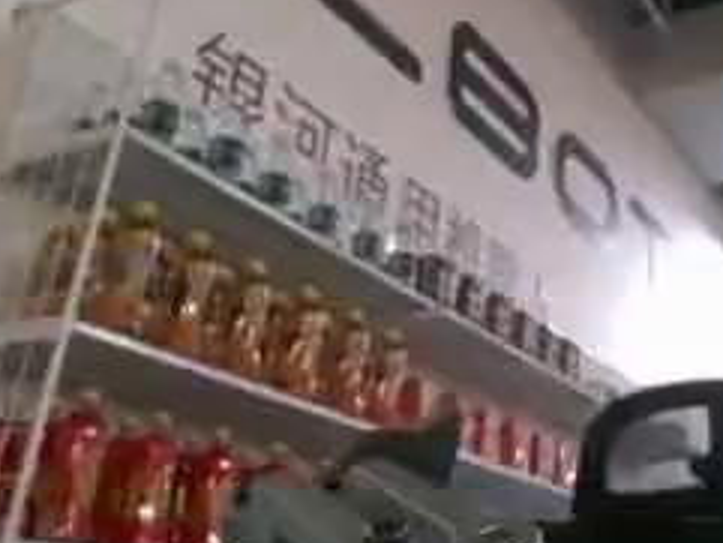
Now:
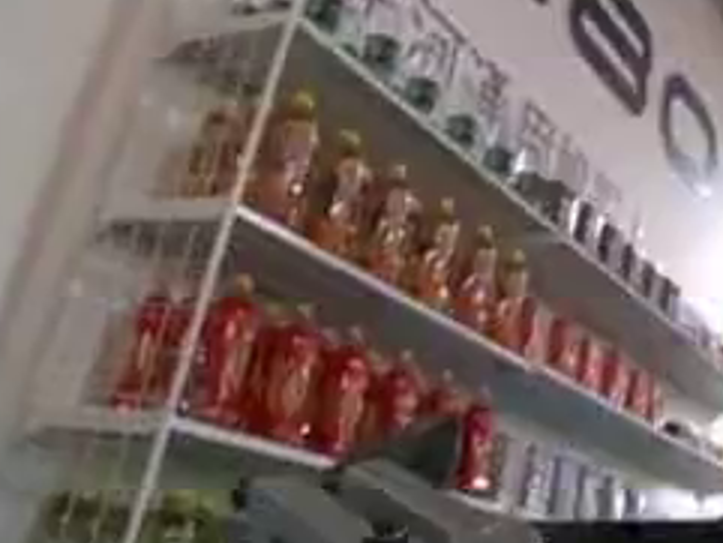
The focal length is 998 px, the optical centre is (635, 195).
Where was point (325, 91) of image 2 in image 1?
[169, 197]
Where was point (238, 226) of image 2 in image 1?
[76, 343]
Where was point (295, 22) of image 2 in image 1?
[123, 136]
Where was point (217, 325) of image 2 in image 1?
[62, 444]
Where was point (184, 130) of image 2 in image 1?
[23, 251]
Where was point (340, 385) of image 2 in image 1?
[208, 487]
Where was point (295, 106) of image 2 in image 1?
[137, 216]
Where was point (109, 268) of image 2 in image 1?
out of view
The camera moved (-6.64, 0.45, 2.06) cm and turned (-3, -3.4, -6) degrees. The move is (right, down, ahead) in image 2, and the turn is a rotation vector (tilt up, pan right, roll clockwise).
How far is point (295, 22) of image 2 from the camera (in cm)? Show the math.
Match in image 1: (123, 136)
Lens distortion: small
With the camera's turn undone = (123, 136) rotated by (3, 3.4, 6) degrees = (204, 37)
Parallax in x = 204 − 295 = -91 px
Pixels from centre = 204 − 635 = -431 px
Depth = (focal length × move right − pixels from centre × move ahead) ÷ parallax = (998 × (-6.64) − (-431) × 2.06) ÷ (-91) = (-6626.72 − (-887.86)) ÷ (-91) = -5738.86 ÷ (-91) = 63.1 cm
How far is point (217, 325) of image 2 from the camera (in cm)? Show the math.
Match in image 1: (62, 444)
Lens distortion: small
With the camera's turn undone = (62, 444) rotated by (3, 3.4, 6) degrees = (124, 327)
Parallax in x = 124 − 217 = -93 px
Pixels from centre = 124 − 635 = -511 px
Depth = (focal length × move right − pixels from centre × move ahead) ÷ parallax = (998 × (-6.64) − (-511) × 2.06) ÷ (-93) = (-6626.72 − (-1052.66)) ÷ (-93) = -5574.06 ÷ (-93) = 59.9 cm
